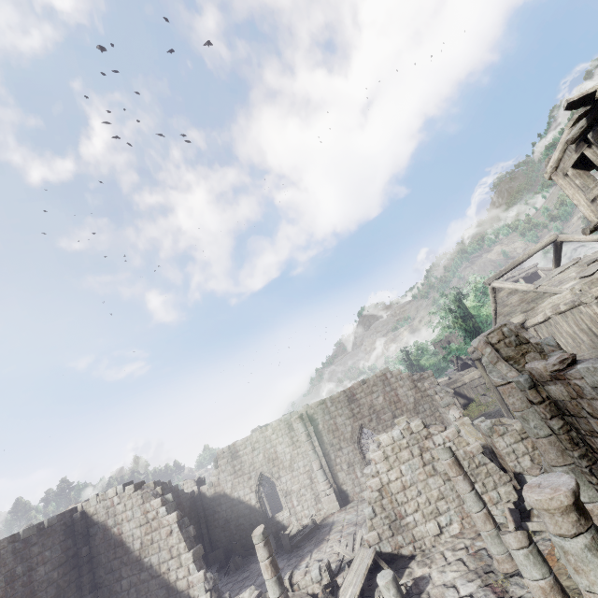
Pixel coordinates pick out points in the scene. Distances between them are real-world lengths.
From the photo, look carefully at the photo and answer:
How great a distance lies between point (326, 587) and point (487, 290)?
91.1ft

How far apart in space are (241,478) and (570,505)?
2341 cm

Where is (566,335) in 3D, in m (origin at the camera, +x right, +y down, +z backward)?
(13.57, 1.87, -15.16)

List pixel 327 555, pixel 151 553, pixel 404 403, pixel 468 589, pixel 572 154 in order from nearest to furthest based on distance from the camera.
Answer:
1. pixel 468 589
2. pixel 572 154
3. pixel 151 553
4. pixel 327 555
5. pixel 404 403

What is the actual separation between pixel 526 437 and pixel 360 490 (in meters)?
12.9

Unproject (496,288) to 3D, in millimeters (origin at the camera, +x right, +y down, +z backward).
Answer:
(12372, -673, -18719)

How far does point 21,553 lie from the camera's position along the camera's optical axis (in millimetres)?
12000

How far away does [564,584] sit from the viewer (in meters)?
7.21

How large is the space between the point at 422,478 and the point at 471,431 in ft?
19.1

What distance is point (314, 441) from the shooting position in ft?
71.7

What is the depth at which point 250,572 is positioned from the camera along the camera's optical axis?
17.0 metres

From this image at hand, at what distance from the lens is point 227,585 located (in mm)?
16672

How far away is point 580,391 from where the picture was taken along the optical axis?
233 inches

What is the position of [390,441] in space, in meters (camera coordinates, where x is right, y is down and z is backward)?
(3.83, 5.98, -12.55)

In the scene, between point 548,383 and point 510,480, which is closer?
point 548,383

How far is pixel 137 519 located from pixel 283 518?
10.9 m

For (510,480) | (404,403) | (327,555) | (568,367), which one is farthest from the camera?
(404,403)

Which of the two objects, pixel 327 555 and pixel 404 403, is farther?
pixel 404 403

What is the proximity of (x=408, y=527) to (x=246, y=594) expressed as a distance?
24.2ft

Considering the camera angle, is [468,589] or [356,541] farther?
[356,541]

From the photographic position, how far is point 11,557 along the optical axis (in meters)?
11.7

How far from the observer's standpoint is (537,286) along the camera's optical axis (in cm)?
1552

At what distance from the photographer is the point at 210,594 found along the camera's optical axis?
40.8ft
